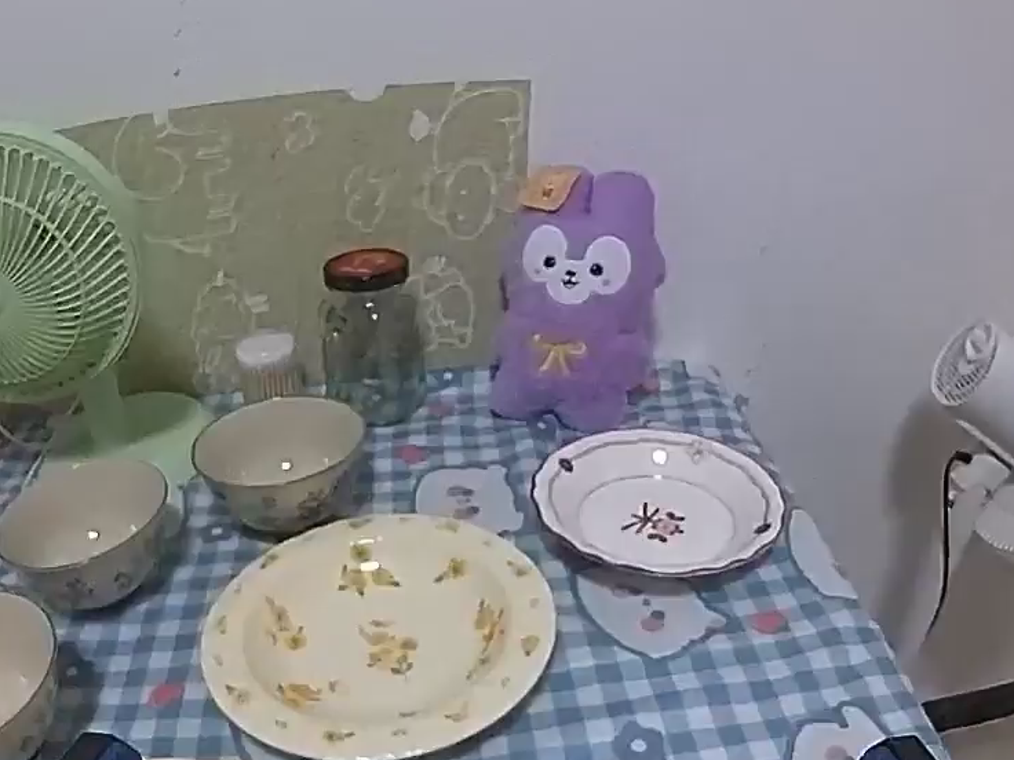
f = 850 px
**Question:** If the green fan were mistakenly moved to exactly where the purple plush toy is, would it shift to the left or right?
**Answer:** Right.

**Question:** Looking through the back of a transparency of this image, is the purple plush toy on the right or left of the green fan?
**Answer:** Left.

